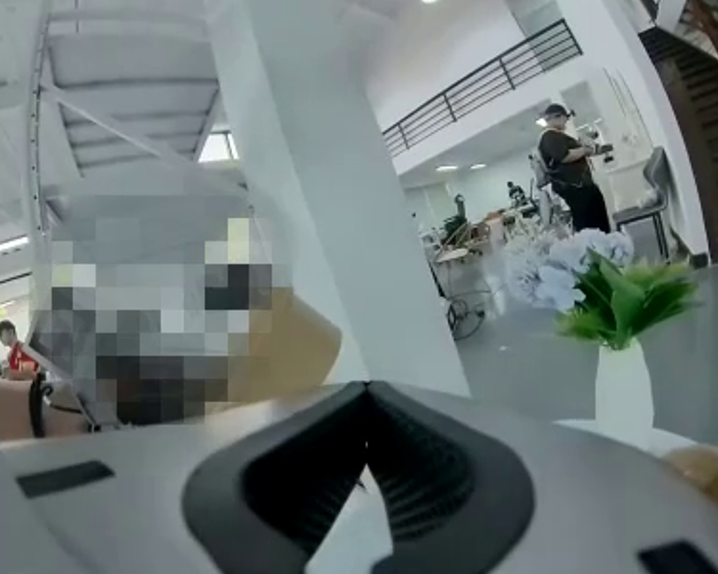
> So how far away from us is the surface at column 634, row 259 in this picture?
25.2cm.
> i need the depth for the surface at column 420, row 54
441.7cm.
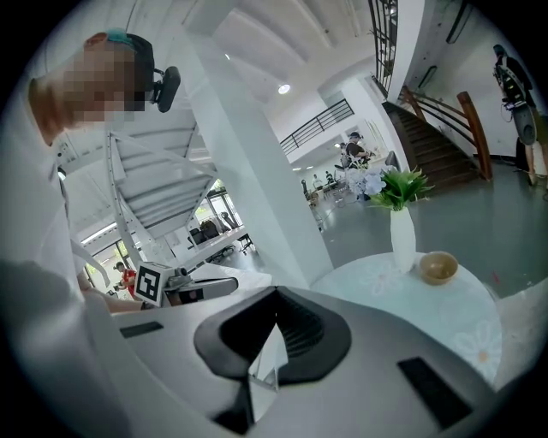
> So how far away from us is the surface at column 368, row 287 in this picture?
33.7cm.
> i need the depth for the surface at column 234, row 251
365.0cm.
